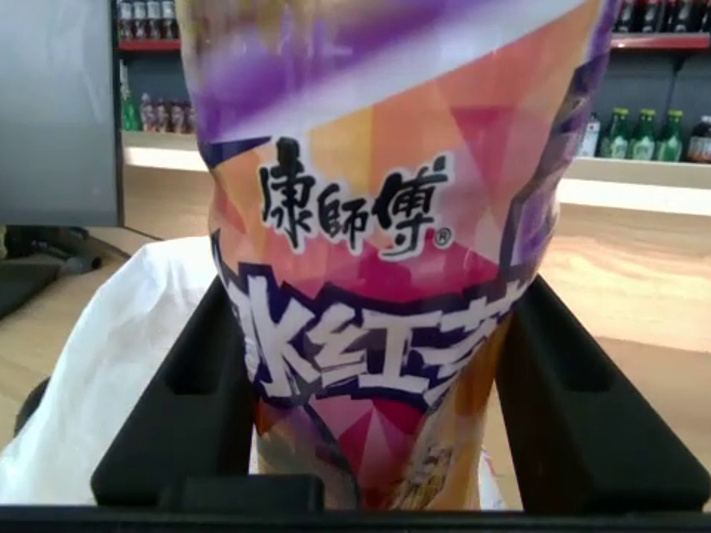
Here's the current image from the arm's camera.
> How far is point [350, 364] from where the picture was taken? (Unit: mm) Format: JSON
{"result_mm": 75}
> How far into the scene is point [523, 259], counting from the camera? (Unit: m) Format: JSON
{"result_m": 0.07}
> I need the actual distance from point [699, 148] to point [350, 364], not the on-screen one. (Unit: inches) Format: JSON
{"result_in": 72}
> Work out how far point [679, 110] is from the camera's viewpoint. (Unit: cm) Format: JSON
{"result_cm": 164}
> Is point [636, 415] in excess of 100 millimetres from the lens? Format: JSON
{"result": false}
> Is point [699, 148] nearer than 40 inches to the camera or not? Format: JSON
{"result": false}
